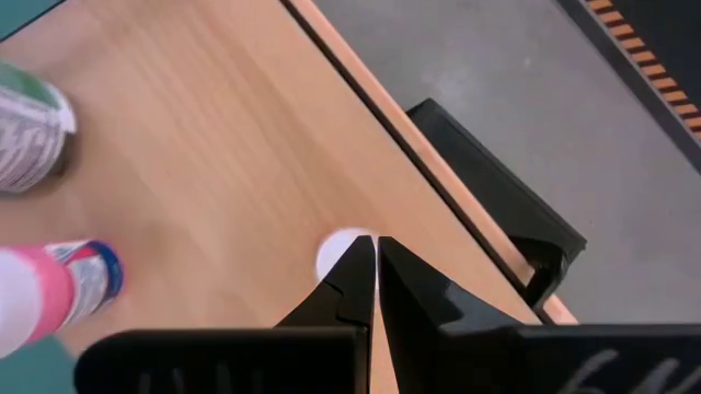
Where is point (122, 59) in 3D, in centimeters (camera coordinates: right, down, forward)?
(-11.9, -7.2, 18.7)

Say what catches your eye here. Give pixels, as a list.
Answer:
- small white-capped bottle (336,254)

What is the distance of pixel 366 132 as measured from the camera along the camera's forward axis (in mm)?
195

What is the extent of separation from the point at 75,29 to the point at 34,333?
0.504 feet

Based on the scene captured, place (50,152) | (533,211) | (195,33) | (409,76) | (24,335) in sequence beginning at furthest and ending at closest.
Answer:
(409,76) → (533,211) → (195,33) → (50,152) → (24,335)

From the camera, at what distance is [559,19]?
4.186 ft

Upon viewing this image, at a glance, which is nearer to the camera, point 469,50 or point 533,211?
point 533,211

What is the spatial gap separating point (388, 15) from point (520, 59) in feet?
1.620

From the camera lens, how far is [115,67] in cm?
18.6

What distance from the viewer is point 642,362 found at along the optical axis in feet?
0.117

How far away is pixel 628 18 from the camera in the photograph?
4.249 feet

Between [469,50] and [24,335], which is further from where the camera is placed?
[469,50]

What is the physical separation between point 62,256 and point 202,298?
0.209 feet

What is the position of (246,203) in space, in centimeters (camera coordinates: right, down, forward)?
(-5.3, 0.4, 18.7)

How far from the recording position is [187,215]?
18.4cm

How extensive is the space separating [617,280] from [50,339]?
1553 mm

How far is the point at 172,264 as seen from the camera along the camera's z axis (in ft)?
0.597

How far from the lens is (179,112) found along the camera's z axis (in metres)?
0.187
